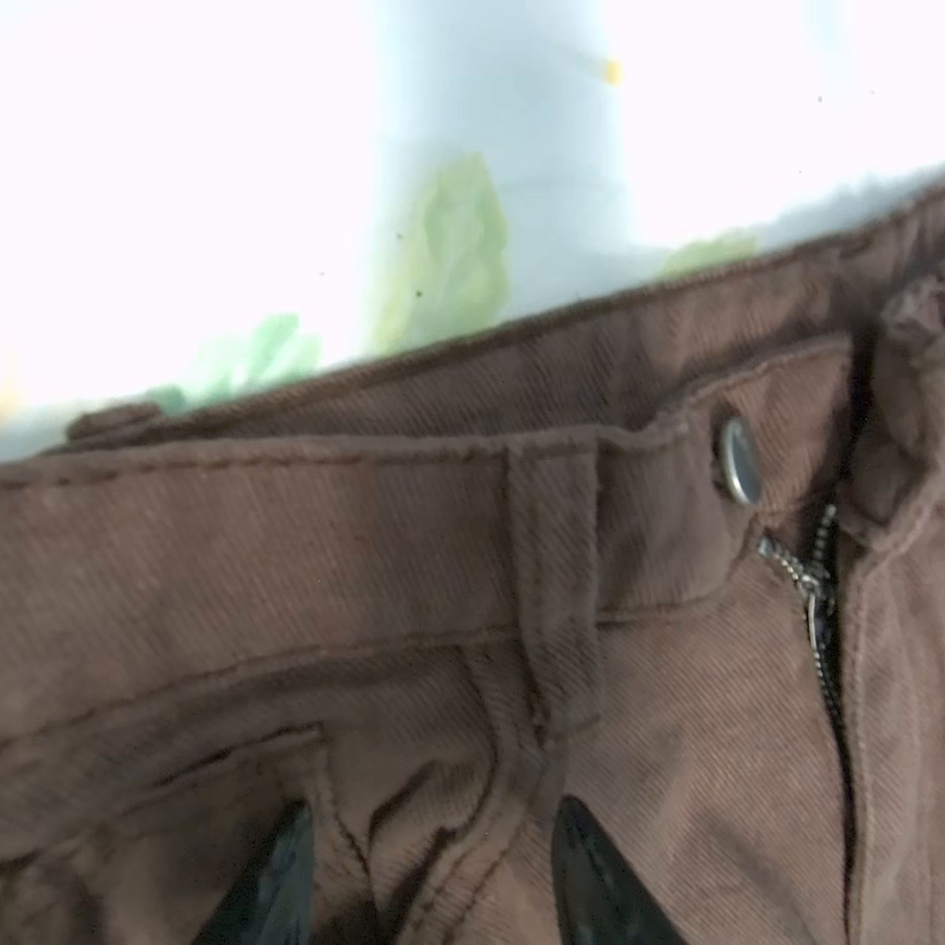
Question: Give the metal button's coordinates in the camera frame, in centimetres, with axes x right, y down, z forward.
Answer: (6.6, -0.8, 11.2)

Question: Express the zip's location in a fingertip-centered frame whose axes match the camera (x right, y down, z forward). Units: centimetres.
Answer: (9.1, -3.4, 3.0)

